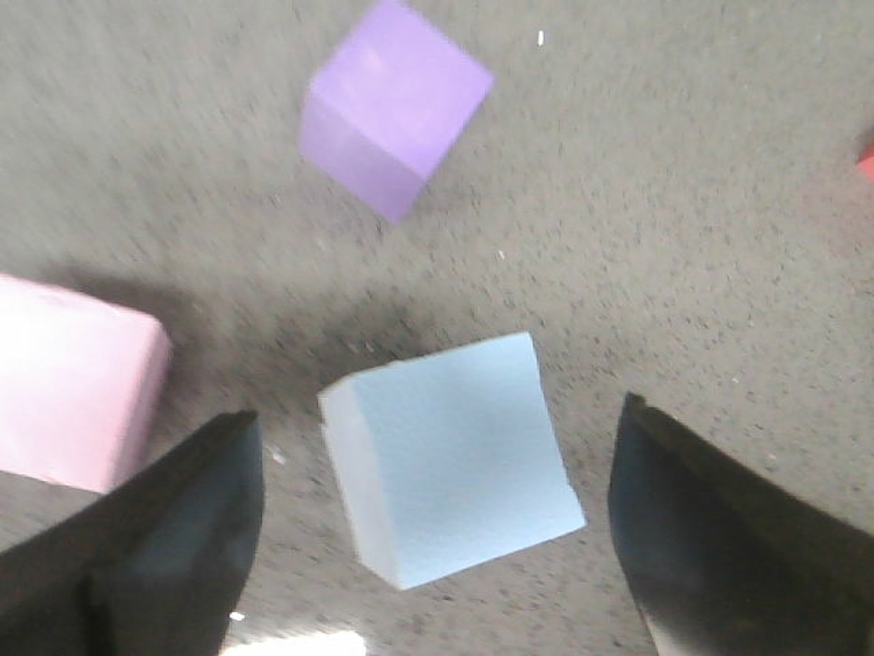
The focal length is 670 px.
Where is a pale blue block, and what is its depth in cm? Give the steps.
Position in the image: (444, 450)
Edge pixels: (418, 359), (479, 562)
Size in pixels = sqrt((479 - 418)^2 + (562 - 359)^2) = 212 px
Actual size: about 5.9 cm
Distance from the camera = focal length * actual size / size in pixels = 670 * 5.9 / 212 = 18.6 cm
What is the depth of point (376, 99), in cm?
27.7
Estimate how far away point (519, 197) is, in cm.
35.8
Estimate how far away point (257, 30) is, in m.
0.332
